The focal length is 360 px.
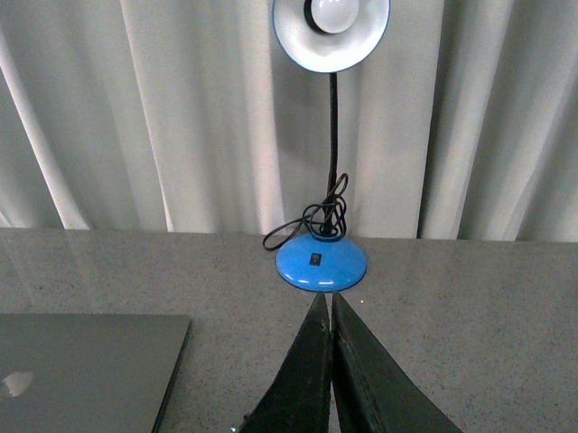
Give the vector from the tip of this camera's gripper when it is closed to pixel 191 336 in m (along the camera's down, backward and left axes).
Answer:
(0.118, -0.338, 0.128)

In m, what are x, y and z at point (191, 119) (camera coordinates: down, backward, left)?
(-0.153, -0.541, 0.148)

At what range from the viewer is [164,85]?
1.669 ft

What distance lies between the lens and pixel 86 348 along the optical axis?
0.410 meters

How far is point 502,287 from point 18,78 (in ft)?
2.499

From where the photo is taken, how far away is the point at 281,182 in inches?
22.73

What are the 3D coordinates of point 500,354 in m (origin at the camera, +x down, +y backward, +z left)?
(0.156, -0.413, -0.245)

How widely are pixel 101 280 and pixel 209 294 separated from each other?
0.167 metres

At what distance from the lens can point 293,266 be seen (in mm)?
529

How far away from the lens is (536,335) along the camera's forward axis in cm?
43.9

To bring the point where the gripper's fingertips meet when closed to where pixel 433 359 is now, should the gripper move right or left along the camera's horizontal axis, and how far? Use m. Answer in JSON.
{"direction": "right", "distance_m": 0.156}

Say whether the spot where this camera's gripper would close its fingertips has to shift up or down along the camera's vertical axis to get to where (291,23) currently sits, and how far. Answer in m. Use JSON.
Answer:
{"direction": "up", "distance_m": 0.224}

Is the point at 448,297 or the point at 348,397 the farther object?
the point at 448,297

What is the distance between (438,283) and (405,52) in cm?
32.5

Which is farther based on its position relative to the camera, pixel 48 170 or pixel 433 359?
pixel 48 170

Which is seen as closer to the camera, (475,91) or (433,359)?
(433,359)

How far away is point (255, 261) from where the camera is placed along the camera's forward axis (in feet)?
1.872

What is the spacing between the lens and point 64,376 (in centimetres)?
37.6

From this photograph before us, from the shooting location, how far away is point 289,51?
37.1 centimetres

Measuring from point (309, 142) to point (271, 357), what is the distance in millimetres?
329

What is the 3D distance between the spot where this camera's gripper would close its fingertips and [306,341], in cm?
2.4

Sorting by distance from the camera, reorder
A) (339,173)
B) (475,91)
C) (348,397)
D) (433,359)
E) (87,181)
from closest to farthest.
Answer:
(348,397), (433,359), (475,91), (339,173), (87,181)

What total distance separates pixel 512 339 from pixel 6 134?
31.11 inches

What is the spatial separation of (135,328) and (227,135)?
0.330 m

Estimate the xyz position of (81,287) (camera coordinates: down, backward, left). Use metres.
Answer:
(0.096, -0.513, 0.299)

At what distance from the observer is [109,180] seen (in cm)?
64.4

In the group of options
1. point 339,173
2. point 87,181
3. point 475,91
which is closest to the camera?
point 475,91
